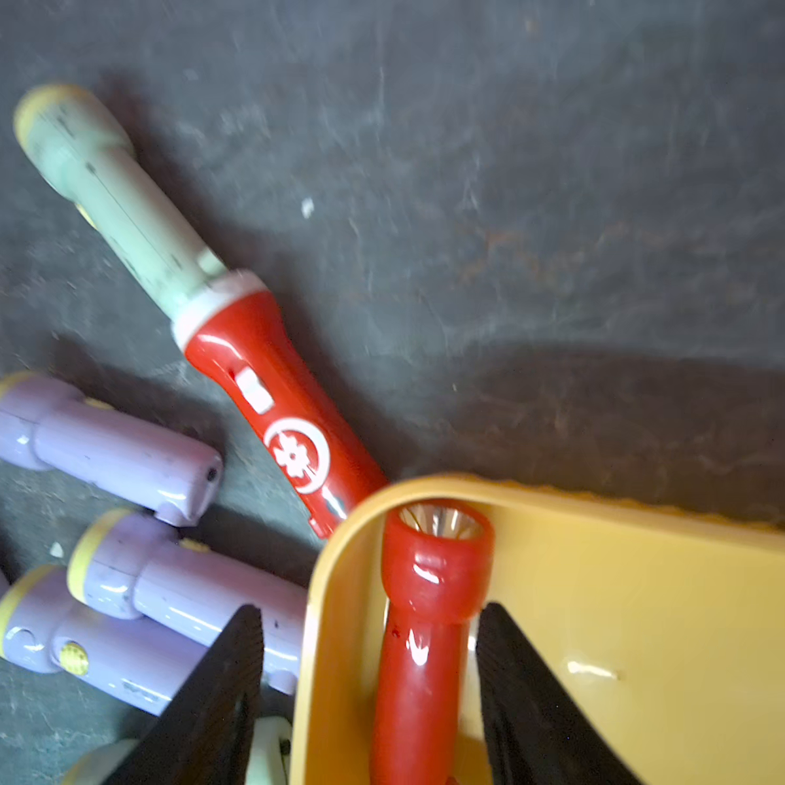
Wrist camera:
hand lined up w/ the red flashlight at (437, 538) to within 30 mm? no
From the tips of the fingers, how far forward along the approach axis is the red flashlight at (437, 538)? ~62 mm
